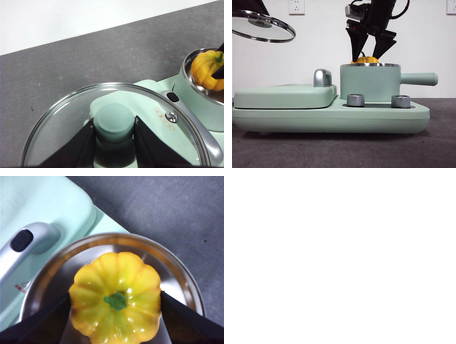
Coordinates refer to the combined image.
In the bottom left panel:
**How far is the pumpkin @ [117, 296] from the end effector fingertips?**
21 millimeters

